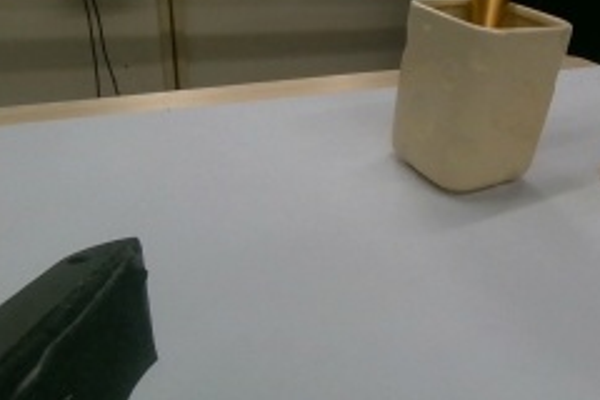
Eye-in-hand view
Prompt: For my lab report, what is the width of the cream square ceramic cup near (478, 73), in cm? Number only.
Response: 9.8

